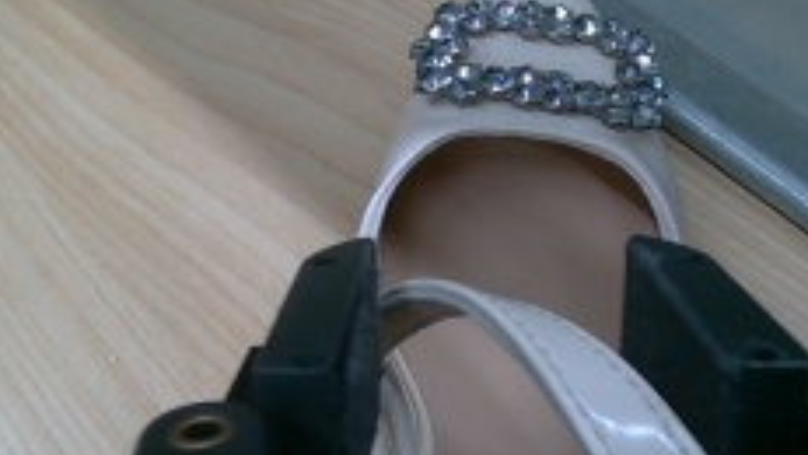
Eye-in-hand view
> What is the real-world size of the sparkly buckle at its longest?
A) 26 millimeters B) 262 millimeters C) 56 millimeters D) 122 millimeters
C
